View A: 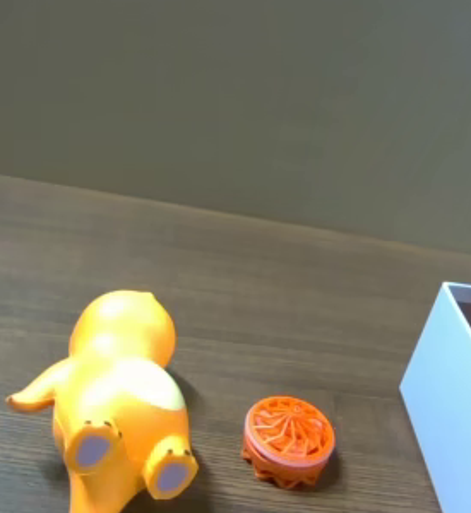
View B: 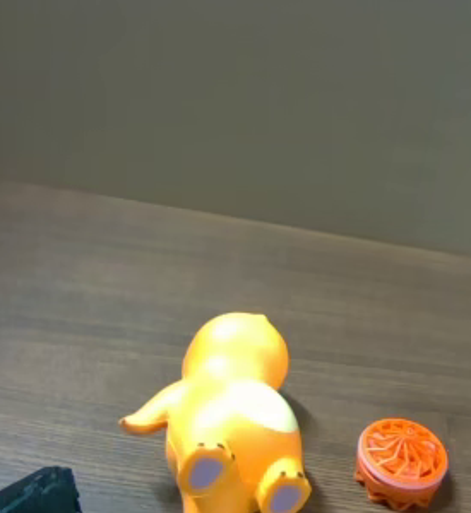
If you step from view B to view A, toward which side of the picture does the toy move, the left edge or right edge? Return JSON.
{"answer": "left edge"}
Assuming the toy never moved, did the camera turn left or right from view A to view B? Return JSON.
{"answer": "left"}
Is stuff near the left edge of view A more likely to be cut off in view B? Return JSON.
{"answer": "no"}
